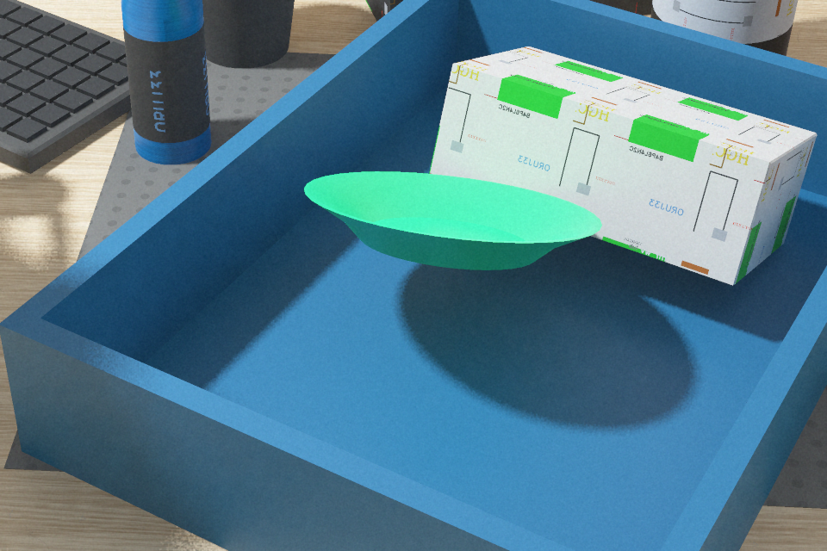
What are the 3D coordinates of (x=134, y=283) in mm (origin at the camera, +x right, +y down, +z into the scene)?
(-128, 4, 693)

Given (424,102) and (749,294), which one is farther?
(424,102)

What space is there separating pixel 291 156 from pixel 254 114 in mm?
131

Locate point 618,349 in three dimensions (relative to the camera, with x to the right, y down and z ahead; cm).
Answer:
(10.1, 3.6, 74.3)

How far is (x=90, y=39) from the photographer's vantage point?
0.938 metres

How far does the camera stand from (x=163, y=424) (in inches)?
24.06

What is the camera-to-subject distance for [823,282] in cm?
67.2

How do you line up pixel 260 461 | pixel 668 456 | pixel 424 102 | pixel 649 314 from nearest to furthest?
pixel 260 461
pixel 668 456
pixel 649 314
pixel 424 102

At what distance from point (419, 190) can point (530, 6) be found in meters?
0.179

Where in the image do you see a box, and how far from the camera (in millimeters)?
(628, 157), 740 millimeters

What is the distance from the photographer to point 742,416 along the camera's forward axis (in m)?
0.602

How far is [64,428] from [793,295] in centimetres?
37.6

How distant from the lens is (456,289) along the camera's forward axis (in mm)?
776

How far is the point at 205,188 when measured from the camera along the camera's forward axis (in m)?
0.720

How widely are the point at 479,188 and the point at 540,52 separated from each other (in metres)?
0.119

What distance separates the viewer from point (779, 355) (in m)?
0.632

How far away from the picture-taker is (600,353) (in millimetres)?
740

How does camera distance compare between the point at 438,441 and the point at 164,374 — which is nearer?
the point at 164,374
